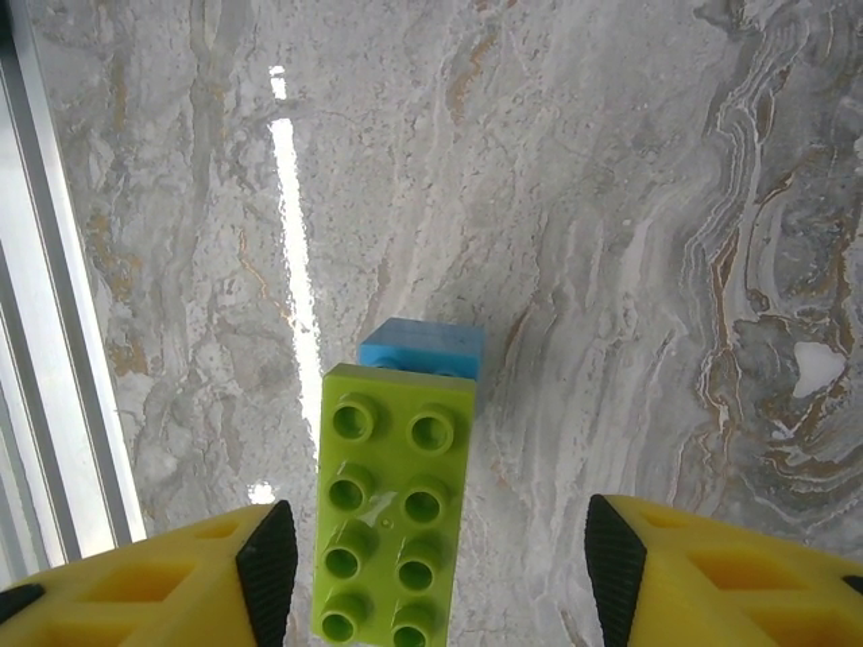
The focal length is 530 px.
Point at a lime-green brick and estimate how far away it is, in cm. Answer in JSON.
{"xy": [397, 506], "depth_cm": 11.1}
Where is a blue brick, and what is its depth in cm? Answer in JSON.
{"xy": [424, 347], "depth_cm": 15.1}
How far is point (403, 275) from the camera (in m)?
0.209
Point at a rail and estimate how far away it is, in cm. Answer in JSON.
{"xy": [54, 349], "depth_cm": 23.8}
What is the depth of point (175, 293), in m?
0.224
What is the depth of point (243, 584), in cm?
7.3
